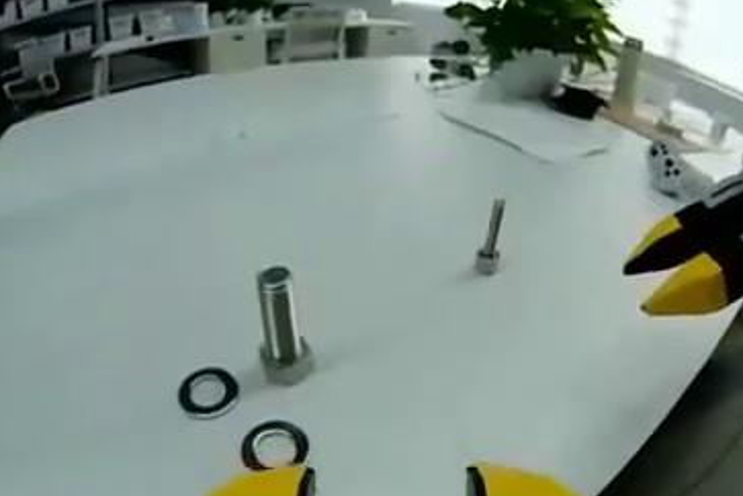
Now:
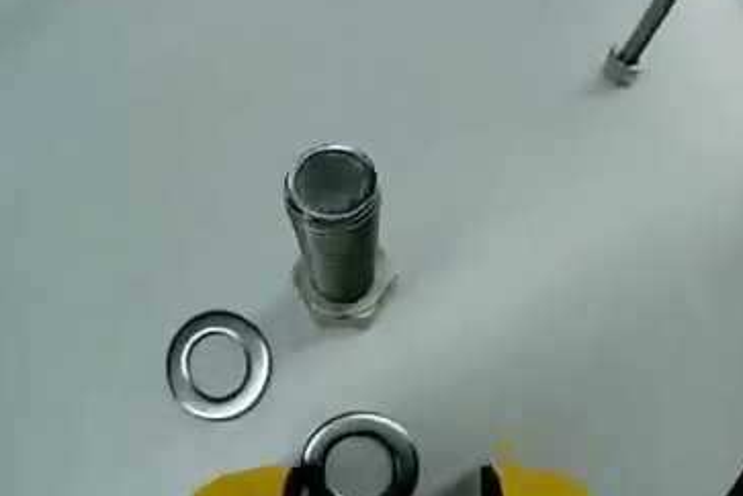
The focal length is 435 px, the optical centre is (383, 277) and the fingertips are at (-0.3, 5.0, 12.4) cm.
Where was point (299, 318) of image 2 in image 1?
[259, 377]
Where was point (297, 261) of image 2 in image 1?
[263, 345]
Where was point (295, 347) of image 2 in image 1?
[254, 390]
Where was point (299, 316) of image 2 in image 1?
[260, 376]
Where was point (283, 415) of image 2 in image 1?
[239, 419]
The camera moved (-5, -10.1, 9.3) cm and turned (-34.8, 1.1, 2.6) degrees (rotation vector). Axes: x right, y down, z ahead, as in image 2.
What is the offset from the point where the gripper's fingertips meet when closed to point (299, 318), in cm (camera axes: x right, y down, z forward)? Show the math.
Match in image 1: (259, 377)
Lens distortion: small
Corrected for the turn = (259, 377) rotated by (34.8, -1.1, -2.6) degrees = (242, 109)
Disparity in y = 109 − 318 = -209 px
Pixels from centre = 109 − 277 = -168 px
Depth = (focal length × move down − pixels from centre × move ahead) ÷ disparity = (435 × (-10.1) − (-168) × 9.3) ÷ (-209) = (-4393.5 − (-1562.4)) ÷ (-209) = -2831.1 ÷ (-209) = 13.5 cm
Right of the camera = (x − centre x) × depth ÷ focal length = (299 − 383) × 13.5 ÷ 435 = -2.6 cm
Down from the camera = (y − centre y) × depth ÷ focal length = (318 − 277) × 13.5 ÷ 435 = 1.3 cm
Offset = (right, down, depth) − fingertips = (-2.6, 1.3, 13.5) − (-0.3, 5.0, 12.4) = (-2.3, -3.7, 1.1) cm
If I closed now, would that point be between the fingertips? no
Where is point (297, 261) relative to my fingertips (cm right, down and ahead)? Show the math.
Match in image 1: (263, 345)
Lens distortion: small
Corrected for the turn = (263, 345) rotated by (34.8, -1.1, -2.6) degrees = (239, 72)
Disparity in y = 72 − 261 = -189 px
Pixels from centre = 72 − 277 = -205 px
Depth = (focal length × move down − pixels from centre × move ahead) ÷ disparity = (435 × (-10.1) − (-205) × 9.3) ÷ (-189) = (-4393.5 − (-1906.5)) ÷ (-189) = -2487 ÷ (-189) = 13.2 cm
Right of the camera = (x − centre x) × depth ÷ focal length = (297 − 383) × 13.2 ÷ 435 = -2.6 cm
Down from the camera = (y − centre y) × depth ÷ focal length = (261 − 277) × 13.2 ÷ 435 = -0.5 cm
Offset = (right, down, depth) − fingertips = (-2.6, -0.5, 13.2) − (-0.3, 5.0, 12.4) = (-2.3, -5.5, 0.8) cm
If I closed now, would that point be between the fingertips? no
